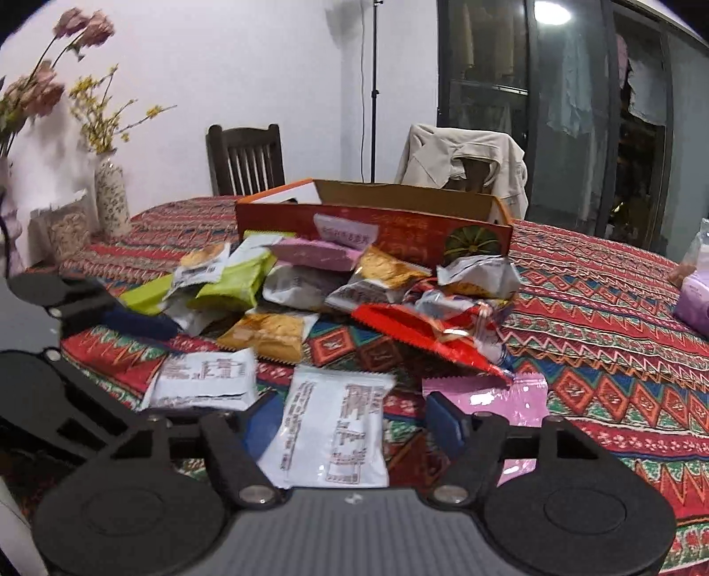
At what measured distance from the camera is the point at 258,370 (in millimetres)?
210

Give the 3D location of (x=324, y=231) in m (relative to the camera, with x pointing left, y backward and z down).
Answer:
(0.030, -0.311, -0.086)

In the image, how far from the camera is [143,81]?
0.553m

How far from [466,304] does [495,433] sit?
0.124 metres

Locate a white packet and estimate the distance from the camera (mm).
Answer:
(337, 426), 157 mm

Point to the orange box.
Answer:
(377, 222)

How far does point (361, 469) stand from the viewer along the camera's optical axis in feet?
0.455

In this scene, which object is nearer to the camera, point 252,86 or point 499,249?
point 499,249

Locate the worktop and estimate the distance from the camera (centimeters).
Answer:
[598,319], 27.2 centimeters

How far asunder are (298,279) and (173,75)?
897 millimetres

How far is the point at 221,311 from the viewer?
0.260 meters

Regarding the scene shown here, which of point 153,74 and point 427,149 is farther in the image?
point 427,149

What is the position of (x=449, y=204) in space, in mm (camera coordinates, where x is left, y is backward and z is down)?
(-153, -498, -187)

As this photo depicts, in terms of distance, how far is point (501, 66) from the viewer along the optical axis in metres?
1.596

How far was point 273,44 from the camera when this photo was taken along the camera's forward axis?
3.202ft

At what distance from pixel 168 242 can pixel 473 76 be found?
2277 mm

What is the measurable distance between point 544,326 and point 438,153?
1140 millimetres

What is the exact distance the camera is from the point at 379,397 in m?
0.177

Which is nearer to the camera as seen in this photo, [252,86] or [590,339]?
[590,339]

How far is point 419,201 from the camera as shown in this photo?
51.1 centimetres
